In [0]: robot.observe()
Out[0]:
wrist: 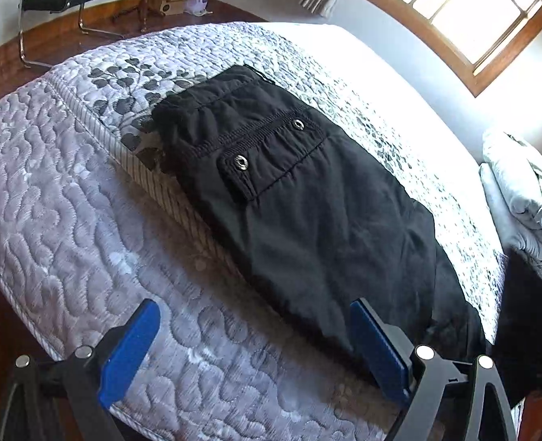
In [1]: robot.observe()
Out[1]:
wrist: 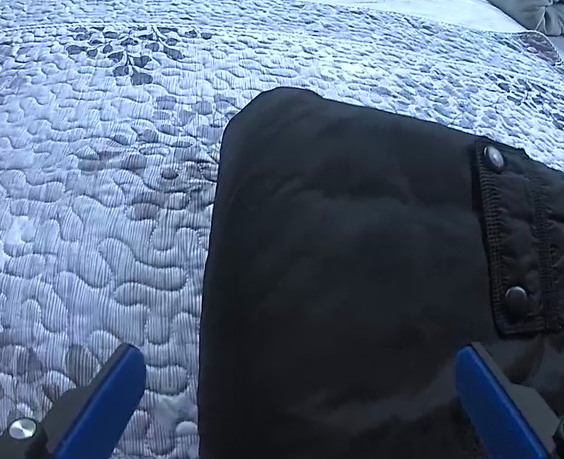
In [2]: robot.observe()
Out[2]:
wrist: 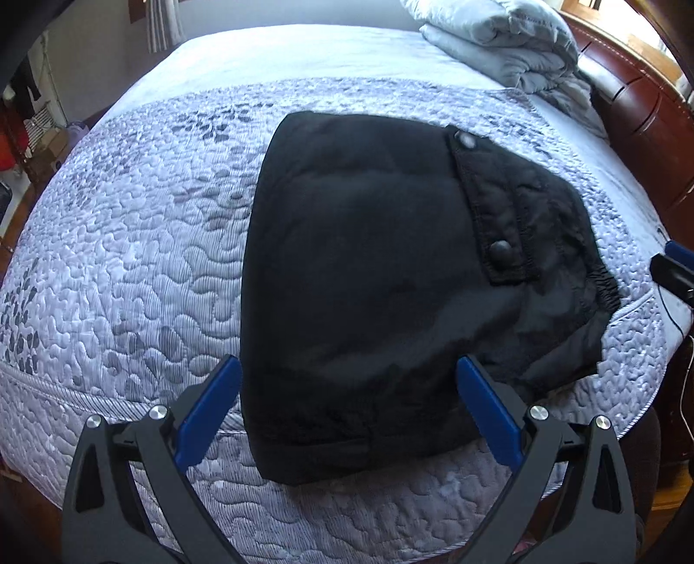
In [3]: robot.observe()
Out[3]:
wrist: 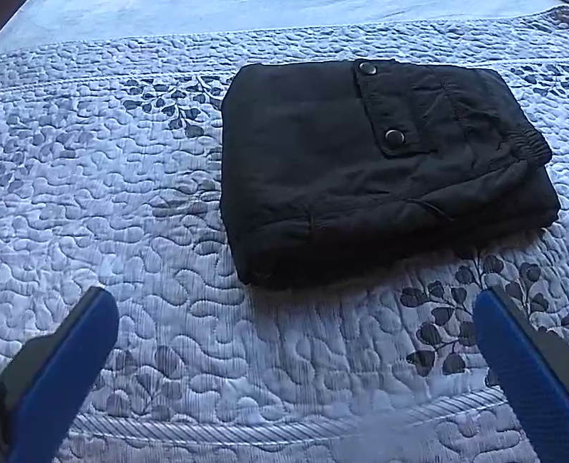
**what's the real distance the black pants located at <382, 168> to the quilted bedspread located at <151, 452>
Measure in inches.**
11.4in

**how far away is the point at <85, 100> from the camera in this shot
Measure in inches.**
21.4in

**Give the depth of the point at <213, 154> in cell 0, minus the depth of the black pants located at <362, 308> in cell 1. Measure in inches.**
1.6in

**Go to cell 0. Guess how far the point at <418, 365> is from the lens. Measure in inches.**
2.5in

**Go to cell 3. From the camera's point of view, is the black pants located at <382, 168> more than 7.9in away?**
yep

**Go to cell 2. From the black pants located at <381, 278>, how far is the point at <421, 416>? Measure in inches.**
2.6in

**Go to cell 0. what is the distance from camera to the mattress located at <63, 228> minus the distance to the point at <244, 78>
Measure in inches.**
-4.3in

